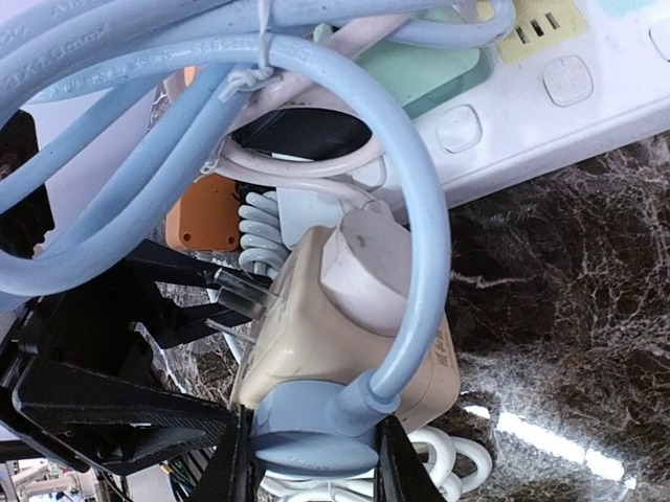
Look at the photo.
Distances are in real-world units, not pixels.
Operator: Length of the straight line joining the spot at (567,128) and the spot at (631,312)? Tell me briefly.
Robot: approx 6.8 centimetres
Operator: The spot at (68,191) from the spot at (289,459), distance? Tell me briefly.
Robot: About 56.5 centimetres.
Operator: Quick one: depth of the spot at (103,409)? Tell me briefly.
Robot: That's 8.9 centimetres.
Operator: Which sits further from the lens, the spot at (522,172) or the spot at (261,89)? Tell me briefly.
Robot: Farther: the spot at (522,172)
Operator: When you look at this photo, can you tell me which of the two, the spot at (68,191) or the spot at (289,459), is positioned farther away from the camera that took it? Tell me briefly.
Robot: It would be the spot at (68,191).
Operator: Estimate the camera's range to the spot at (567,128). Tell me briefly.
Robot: About 8.8 centimetres.
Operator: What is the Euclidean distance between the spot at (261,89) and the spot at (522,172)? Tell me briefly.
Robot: approx 9.3 centimetres
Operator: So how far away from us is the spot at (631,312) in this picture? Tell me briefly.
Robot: About 9.3 centimetres from the camera.
